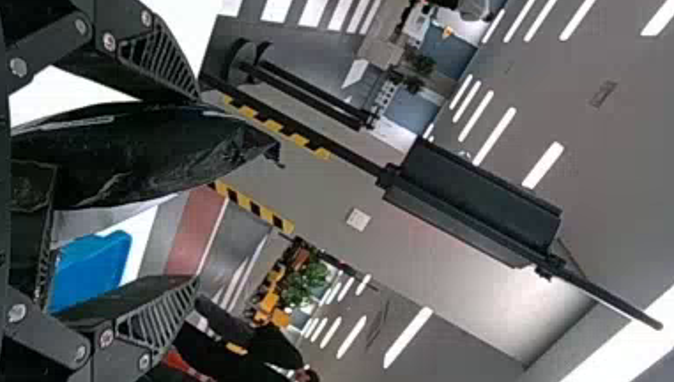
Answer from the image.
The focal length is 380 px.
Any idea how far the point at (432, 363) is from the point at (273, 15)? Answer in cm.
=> Close to 351.0 centimeters.
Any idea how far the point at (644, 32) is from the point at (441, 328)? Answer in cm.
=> Close to 338.4 centimeters.
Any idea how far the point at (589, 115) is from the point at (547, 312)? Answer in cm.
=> Close to 220.3 centimeters.
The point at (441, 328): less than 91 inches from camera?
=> No
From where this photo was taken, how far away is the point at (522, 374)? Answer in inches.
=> Around 101.6 inches.
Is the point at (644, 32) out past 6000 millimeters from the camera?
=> No
